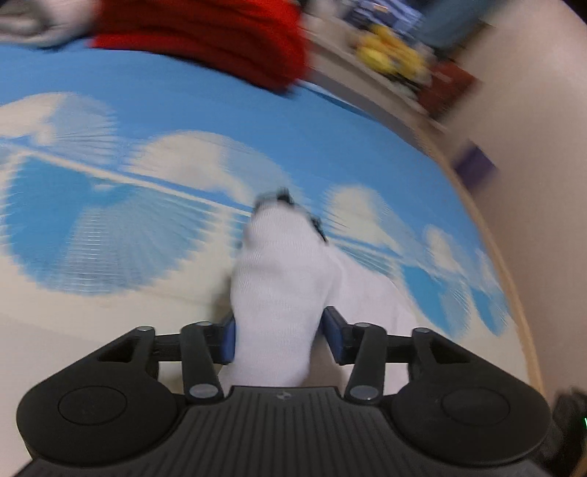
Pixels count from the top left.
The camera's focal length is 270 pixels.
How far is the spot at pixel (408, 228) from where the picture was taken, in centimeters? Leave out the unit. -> 54.6
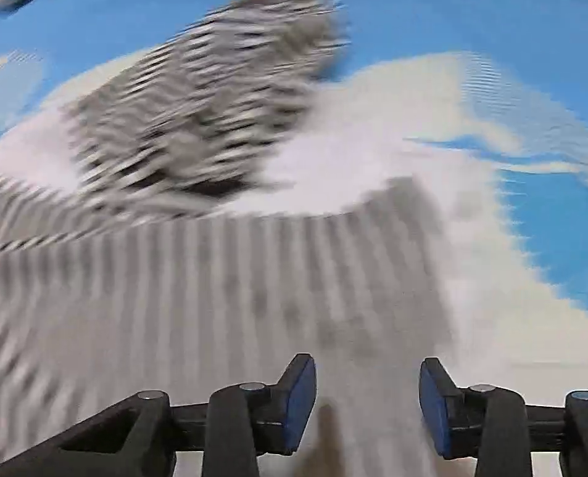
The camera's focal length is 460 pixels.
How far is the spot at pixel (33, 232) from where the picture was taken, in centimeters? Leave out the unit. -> 29.1
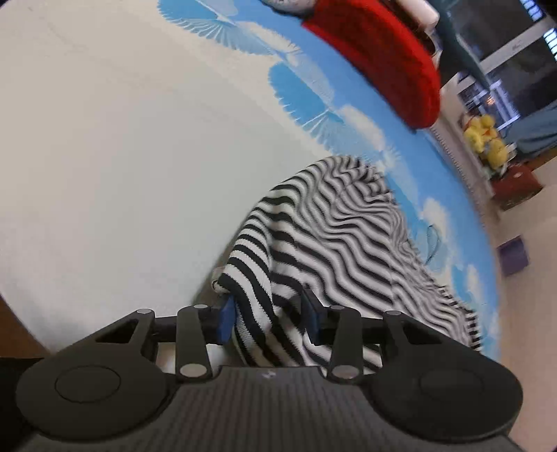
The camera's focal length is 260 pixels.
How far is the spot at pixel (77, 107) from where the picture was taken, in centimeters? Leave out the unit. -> 16.6
